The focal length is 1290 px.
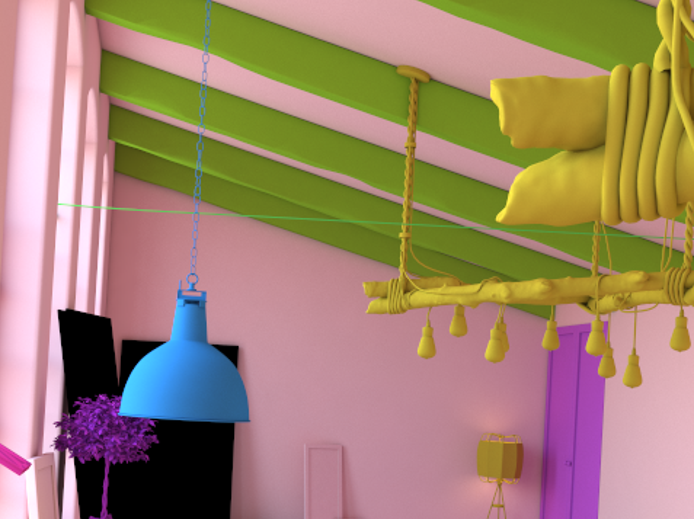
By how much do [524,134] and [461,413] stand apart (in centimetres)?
1157

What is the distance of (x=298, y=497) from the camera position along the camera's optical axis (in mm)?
12701

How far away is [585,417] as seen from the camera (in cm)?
1201

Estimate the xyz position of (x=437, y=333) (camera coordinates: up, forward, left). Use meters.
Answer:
(-0.75, 13.06, -0.91)

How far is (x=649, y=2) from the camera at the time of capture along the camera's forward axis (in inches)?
213

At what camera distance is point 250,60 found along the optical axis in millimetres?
7221

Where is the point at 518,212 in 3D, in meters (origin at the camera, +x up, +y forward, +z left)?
(0.06, 1.70, -0.22)

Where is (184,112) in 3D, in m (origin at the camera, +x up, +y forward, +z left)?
(1.03, 9.15, 1.15)

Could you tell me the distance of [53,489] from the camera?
18.5 ft

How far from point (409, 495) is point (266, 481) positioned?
1445 mm

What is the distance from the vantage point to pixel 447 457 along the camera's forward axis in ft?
42.5

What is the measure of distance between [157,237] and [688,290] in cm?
730

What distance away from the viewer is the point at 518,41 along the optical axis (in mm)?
6336

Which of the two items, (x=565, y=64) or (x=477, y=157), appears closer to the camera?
(x=565, y=64)

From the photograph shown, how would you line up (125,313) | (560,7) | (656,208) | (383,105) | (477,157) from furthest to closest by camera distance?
(125,313) → (477,157) → (383,105) → (560,7) → (656,208)

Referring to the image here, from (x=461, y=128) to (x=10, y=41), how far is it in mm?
3813

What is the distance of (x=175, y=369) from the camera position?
4876 mm

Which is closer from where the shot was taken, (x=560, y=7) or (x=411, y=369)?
(x=560, y=7)

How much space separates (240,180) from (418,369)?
10.2ft

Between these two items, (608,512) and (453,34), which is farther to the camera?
(608,512)

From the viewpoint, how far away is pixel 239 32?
284 inches

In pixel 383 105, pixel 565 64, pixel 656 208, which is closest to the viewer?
pixel 656 208

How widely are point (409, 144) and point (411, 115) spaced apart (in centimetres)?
16
